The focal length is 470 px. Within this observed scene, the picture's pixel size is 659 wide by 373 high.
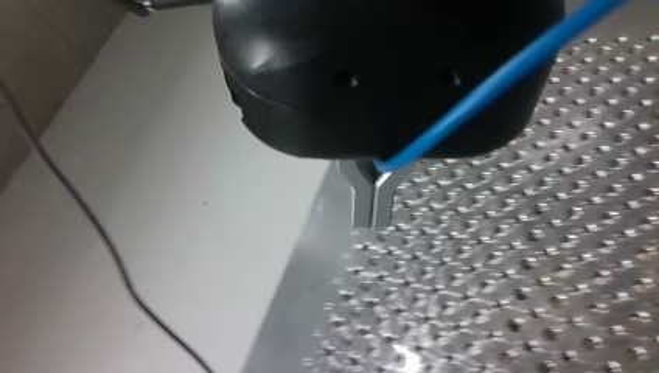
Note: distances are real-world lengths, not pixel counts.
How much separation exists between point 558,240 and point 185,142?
1.597 m

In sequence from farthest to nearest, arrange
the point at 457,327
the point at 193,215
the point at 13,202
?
the point at 13,202 → the point at 193,215 → the point at 457,327

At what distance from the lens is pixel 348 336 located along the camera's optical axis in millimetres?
320

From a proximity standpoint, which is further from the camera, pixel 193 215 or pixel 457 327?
pixel 193 215

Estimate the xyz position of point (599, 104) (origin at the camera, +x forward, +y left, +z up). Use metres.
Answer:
(0.330, -0.184, 0.067)

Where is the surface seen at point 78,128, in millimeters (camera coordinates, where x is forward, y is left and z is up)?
(2102, 1136, 324)

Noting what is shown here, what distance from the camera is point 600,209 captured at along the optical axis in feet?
0.964

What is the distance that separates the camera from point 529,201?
0.315 meters

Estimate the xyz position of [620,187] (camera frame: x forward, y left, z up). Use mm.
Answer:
(296, -178, 9)

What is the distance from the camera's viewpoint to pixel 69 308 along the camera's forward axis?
153.2 centimetres

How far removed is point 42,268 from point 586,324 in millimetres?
1878

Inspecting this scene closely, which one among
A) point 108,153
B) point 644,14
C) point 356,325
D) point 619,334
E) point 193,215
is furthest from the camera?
point 108,153

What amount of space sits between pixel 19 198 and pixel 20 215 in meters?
0.113

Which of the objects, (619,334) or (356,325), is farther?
(356,325)

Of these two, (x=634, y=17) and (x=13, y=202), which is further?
(x=13, y=202)

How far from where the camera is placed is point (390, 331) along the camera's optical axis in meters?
0.309

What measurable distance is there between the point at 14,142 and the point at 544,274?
2.443 meters

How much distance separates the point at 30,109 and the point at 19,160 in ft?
0.789

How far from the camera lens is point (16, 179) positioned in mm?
2114

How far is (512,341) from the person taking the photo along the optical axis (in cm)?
27.6

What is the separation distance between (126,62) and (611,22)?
7.476 ft

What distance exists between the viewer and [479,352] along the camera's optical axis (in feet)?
0.920

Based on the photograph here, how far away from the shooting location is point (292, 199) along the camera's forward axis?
133.2cm
